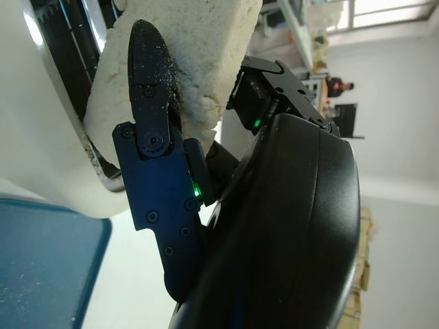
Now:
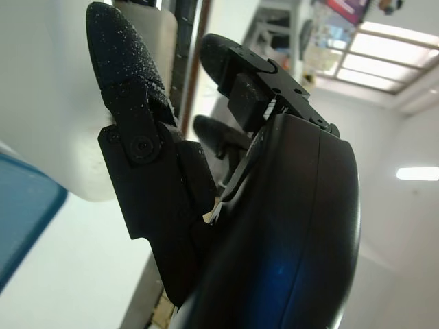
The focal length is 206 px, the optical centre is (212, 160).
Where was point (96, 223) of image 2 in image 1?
[147, 244]
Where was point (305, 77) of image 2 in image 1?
[315, 40]
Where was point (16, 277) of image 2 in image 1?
[91, 309]
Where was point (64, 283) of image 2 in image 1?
[137, 306]
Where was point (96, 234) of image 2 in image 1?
[150, 254]
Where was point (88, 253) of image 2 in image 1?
[149, 274]
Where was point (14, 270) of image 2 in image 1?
[87, 303]
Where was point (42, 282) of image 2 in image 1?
[116, 309]
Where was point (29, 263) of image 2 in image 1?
[99, 294]
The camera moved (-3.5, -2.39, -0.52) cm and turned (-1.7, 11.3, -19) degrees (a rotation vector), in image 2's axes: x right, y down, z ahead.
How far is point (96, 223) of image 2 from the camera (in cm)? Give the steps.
Same point in image 1: (147, 244)
Lens distortion: small
Without the rotation = (147, 244) rotated by (1.7, -11.3, 19) degrees = (74, 210)
Parallax in x = 74 - 96 = -22 px
Pixels from centre = 74 - 212 = -138 px
Depth = (focal length * move right - pixels from centre * move ahead) / parallax = (206 * (-3.5) - (-138) * (-0.52)) / (-22) = (-721 - 71.76) / (-22) = -792.76 / (-22) = 36.0 cm
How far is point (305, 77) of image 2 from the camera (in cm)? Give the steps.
Same point in image 1: (315, 40)
Lens distortion: small
Without the rotation = (315, 40) rotated by (1.7, -11.3, 19) degrees = (301, 74)
Parallax in x = 301 - 305 = -4 px, too small to triangulate
Depth by eye: about 178.3 cm
